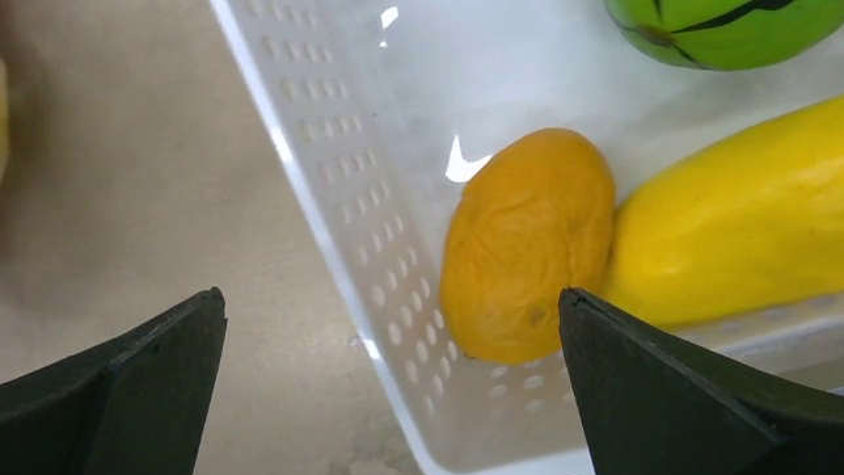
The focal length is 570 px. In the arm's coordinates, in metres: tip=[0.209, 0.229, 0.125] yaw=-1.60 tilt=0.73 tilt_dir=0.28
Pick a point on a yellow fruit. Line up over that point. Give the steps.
Yellow fruit: pixel (528, 239)
Where the gripper would land: (434, 272)
Error right in the image ~ 0.033 m
Error up in the image ~ 0.015 m
Image right, in the arm's axes = (cos(yaw), sin(yaw)) = (cos(-1.60), sin(-1.60)) = (-0.029, -1.000)
Image up, in the arm's axes = (-sin(yaw), cos(yaw)) = (1.000, -0.029)
Move = error right * image right + error up * image up = 0.033 * (-0.029, -1.000) + 0.015 * (1.000, -0.029) = (0.014, -0.033) m
Target = tip + move = (0.209, 0.229) + (0.014, -0.033) = (0.223, 0.196) m
Distance to move = sqrt(0.014**2 + (-0.033)**2) = 0.036 m
Lined up before moving (within 0.02 m)? 0.036 >= 0.02, so no
